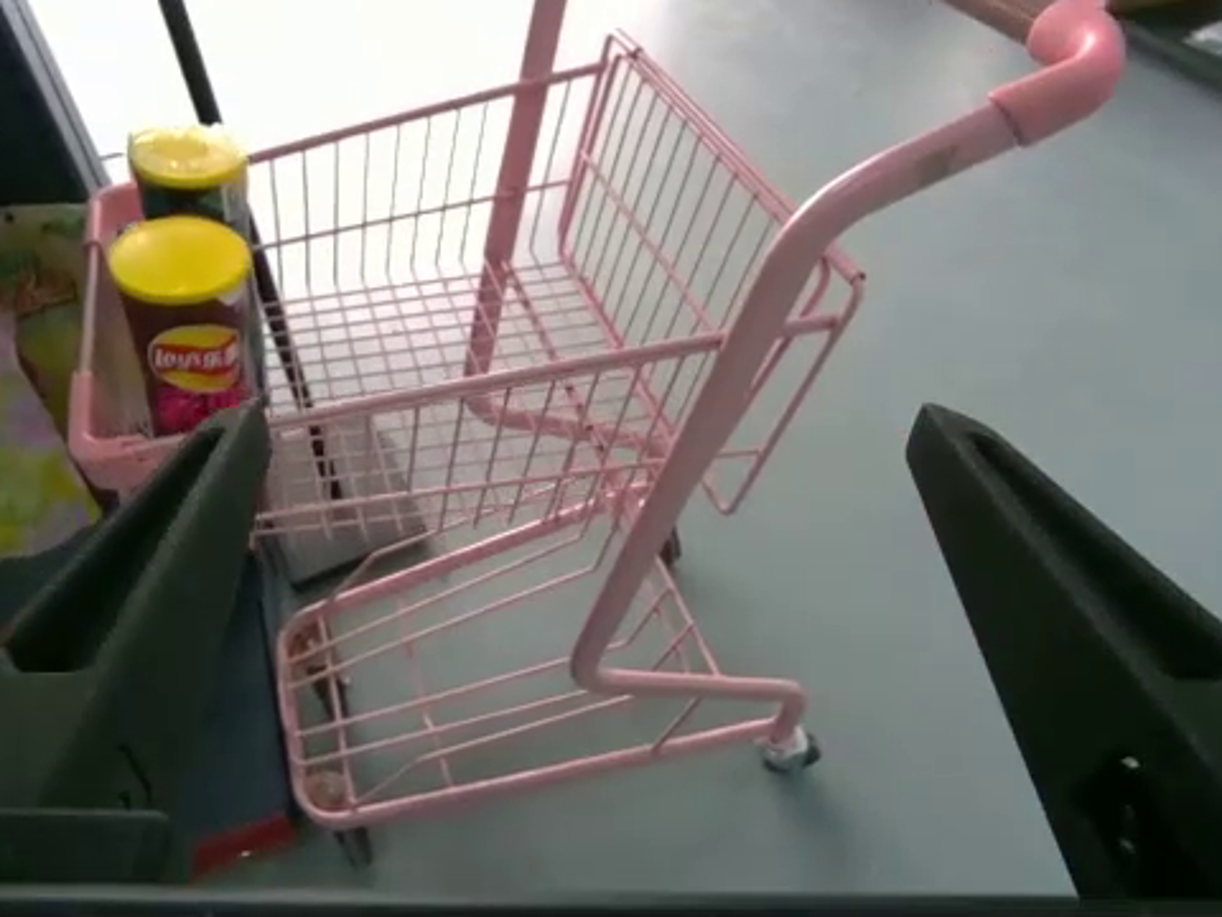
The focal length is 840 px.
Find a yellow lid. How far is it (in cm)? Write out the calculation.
Pixel: (182, 258)
Edges: (108, 261), (250, 261)
Size in the image = 250 - 108 = 142 px
Actual size ~ 6.9 cm
Distance from the camera = focal length * actual size / size in the image = 840 * 6.9 / 142 = 40.8 cm
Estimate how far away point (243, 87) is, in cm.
243.4
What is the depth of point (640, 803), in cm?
112.6
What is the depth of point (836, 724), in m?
1.20
